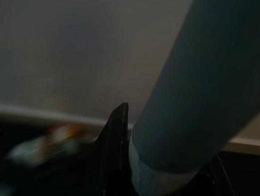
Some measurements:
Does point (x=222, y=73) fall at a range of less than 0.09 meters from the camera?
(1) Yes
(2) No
(1) Yes
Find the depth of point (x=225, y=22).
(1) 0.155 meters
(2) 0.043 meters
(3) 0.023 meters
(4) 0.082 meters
(2) 0.043 meters
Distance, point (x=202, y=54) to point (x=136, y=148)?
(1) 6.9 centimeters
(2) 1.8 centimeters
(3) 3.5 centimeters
(3) 3.5 centimeters
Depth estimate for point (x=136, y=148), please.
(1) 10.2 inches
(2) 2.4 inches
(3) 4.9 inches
(2) 2.4 inches
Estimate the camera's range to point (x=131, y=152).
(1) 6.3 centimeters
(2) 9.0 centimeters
(1) 6.3 centimeters
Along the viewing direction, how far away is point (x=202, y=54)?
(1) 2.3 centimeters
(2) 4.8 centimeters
(2) 4.8 centimeters
